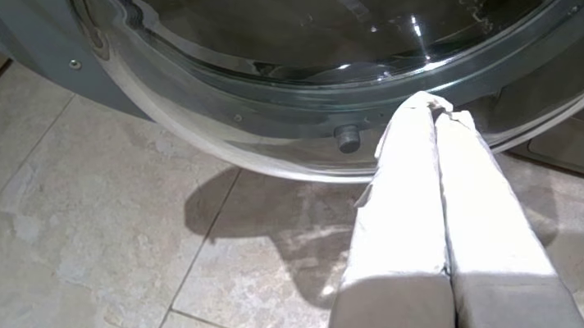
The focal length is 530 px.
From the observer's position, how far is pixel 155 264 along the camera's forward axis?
0.796 m

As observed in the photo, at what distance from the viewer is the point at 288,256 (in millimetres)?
772

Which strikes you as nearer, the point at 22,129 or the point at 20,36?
the point at 20,36

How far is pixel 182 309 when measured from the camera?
756 millimetres

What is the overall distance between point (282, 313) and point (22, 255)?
39.0 centimetres

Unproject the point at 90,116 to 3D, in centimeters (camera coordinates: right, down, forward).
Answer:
(-32.6, -7.9, 94.9)

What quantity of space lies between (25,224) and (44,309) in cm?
14.4

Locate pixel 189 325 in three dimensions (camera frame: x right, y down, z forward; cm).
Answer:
(-13.1, 21.3, 74.4)

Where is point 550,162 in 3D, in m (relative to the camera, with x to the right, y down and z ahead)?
(0.389, -0.001, 0.755)

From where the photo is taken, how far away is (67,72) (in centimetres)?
39.6

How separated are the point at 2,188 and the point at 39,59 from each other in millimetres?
596

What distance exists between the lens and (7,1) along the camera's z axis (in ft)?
1.114

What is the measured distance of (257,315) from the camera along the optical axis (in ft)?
2.413

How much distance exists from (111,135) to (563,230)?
720 mm

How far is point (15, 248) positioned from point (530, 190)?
0.759m

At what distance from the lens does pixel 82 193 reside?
87.4cm

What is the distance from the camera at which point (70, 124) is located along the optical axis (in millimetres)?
946

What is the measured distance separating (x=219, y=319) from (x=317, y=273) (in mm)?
141

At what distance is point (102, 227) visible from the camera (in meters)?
0.840
